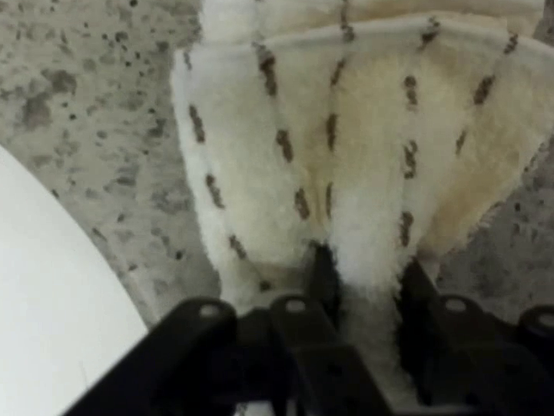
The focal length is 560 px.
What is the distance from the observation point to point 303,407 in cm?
9.2

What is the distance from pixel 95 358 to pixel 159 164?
0.065 meters

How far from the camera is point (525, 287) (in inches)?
7.40

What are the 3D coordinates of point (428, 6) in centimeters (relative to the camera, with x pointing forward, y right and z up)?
(14.9, 3.9, 5.2)

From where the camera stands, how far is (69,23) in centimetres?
17.7

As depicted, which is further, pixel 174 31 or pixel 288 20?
pixel 174 31

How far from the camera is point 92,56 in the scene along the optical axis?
0.177m

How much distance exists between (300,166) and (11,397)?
11.7 centimetres

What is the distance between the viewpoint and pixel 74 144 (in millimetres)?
175

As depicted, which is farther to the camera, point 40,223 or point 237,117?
point 40,223

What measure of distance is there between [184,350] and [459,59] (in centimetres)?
9.7

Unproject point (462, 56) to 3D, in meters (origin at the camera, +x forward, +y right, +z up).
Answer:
(0.143, 0.046, 0.038)

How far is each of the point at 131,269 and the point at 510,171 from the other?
11.3 cm

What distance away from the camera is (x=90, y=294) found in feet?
0.576

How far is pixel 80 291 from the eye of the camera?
0.175 m

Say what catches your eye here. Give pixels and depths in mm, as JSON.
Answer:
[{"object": "cloth", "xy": [372, 114], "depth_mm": 144}]

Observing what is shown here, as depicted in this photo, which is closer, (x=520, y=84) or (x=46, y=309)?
(x=520, y=84)

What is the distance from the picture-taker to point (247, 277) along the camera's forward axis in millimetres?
155
